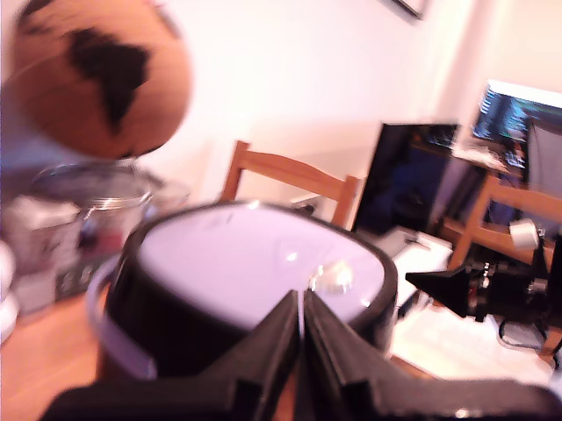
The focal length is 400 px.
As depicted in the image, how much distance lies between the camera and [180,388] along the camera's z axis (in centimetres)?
5.7

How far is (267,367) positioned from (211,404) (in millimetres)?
31

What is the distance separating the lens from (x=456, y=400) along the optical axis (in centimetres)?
5.3

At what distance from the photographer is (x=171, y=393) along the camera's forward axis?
0.06m

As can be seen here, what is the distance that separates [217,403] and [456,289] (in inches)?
18.88

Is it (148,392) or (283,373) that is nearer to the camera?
(148,392)

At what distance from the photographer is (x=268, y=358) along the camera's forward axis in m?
0.09

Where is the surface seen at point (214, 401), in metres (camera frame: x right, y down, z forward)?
(-0.009, 0.026, 0.054)

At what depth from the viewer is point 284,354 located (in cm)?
9.4

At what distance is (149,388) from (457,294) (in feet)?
1.58

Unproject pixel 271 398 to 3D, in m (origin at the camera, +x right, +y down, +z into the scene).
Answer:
(-0.002, 0.038, 0.080)

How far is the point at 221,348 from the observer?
0.28 meters

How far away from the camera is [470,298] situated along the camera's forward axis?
468 millimetres

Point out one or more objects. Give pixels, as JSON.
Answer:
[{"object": "rice cooker", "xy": [237, 299]}, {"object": "lid", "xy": [250, 259]}]

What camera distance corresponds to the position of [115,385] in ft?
0.19

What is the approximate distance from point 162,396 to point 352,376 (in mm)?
38

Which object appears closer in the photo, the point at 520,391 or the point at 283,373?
the point at 520,391
